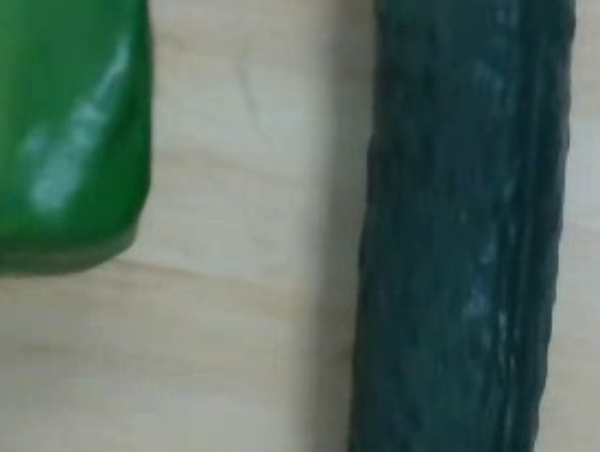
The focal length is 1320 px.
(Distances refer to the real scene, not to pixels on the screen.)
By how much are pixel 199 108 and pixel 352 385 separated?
7.1 centimetres

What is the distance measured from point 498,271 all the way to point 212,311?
0.200 feet

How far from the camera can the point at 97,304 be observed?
10.45 inches

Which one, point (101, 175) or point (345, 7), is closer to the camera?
point (101, 175)

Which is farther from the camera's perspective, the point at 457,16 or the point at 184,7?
the point at 184,7

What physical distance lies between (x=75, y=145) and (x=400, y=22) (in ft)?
0.226

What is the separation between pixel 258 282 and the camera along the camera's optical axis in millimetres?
270

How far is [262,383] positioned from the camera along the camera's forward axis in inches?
10.40

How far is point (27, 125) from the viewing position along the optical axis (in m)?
0.219

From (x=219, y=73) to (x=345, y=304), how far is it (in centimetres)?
5.6

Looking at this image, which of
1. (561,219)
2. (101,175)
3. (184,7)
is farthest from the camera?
(184,7)

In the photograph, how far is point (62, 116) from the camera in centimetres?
22.0

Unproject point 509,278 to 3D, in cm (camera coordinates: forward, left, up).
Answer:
(23.9, -3.7, -1.0)

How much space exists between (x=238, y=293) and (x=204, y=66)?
50mm

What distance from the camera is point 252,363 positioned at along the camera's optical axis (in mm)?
265

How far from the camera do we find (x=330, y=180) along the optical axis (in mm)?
277

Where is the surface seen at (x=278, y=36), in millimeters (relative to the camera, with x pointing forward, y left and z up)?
(285, 5, 40)

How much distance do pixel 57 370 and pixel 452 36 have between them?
10.0 centimetres

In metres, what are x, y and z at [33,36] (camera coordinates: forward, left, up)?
(0.222, 0.045, 0.032)

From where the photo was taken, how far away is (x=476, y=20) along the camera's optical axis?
0.811 feet

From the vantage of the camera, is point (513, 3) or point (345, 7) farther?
point (345, 7)

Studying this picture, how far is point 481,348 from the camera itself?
0.236 metres

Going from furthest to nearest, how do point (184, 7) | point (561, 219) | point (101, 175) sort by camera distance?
point (184, 7), point (561, 219), point (101, 175)
